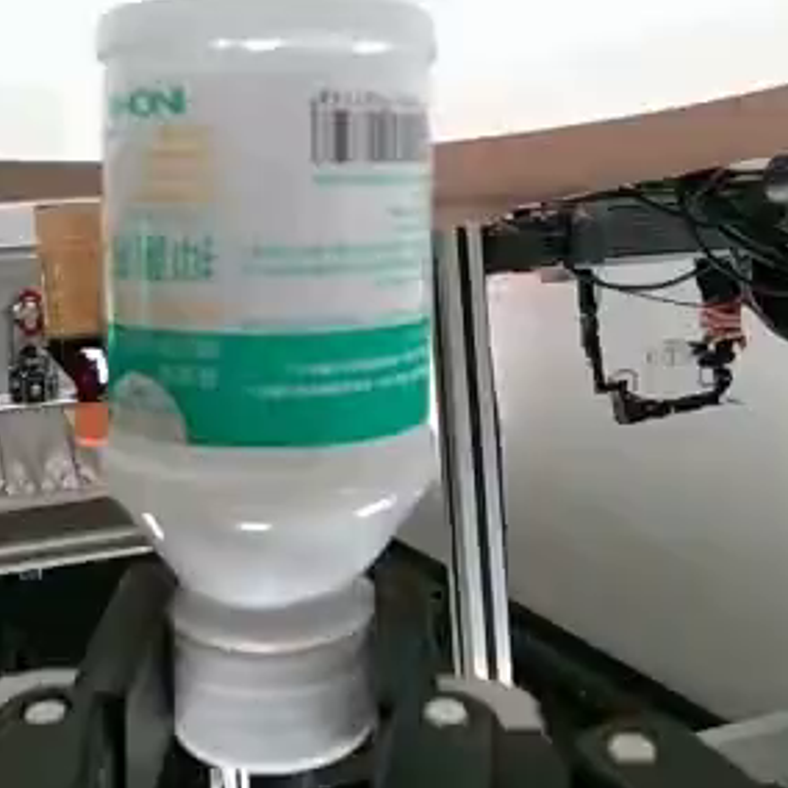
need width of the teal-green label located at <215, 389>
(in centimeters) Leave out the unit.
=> 1.3
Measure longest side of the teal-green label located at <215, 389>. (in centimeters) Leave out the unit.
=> 3.9
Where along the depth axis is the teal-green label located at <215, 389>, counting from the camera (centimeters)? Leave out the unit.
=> 12.8
